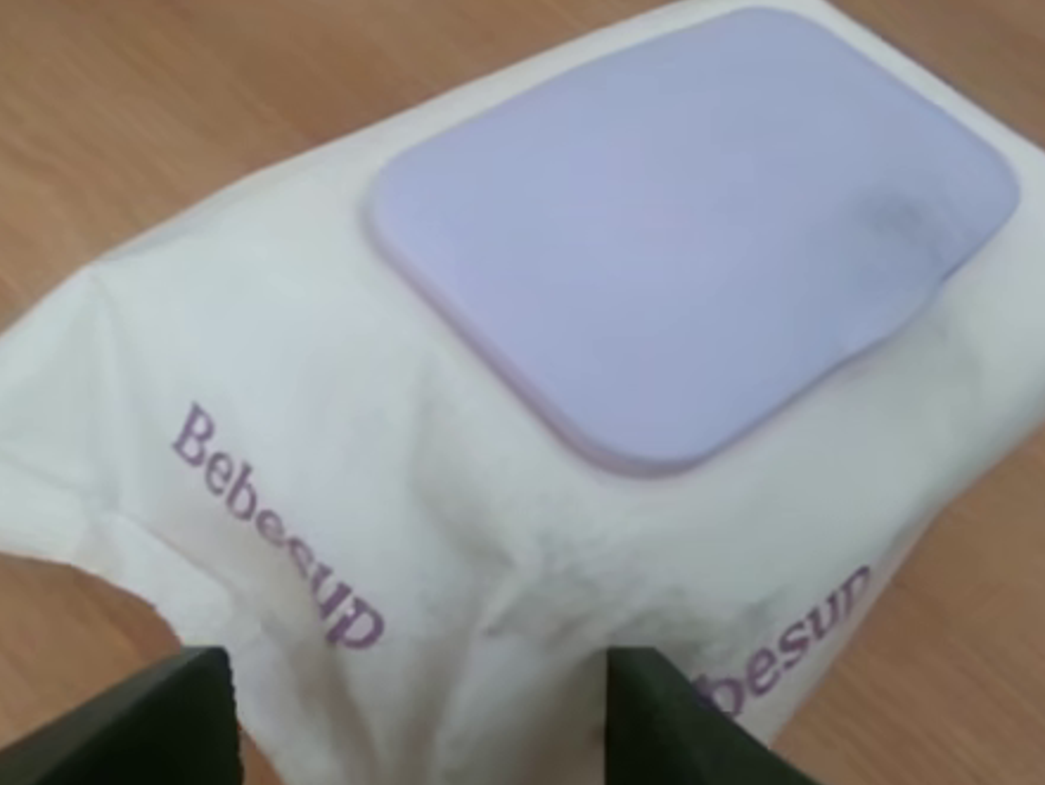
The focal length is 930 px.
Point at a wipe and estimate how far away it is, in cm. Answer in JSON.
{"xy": [231, 423], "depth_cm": 13.0}
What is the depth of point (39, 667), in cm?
16.5
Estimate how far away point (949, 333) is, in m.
0.152
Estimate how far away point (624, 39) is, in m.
0.173
